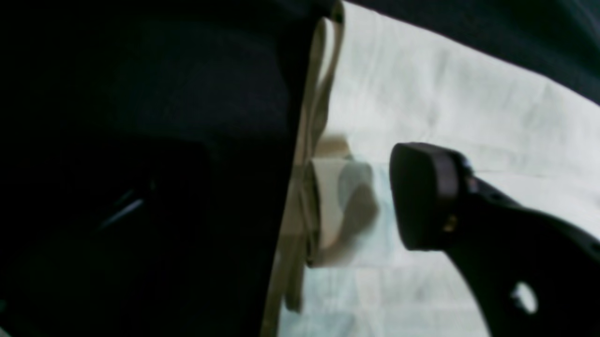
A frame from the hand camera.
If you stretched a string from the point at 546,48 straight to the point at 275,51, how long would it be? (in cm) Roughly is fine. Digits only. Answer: 18
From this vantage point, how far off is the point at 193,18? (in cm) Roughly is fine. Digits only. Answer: 12
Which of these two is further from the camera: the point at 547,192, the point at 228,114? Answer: point at 547,192
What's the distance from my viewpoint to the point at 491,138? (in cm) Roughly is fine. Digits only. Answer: 14
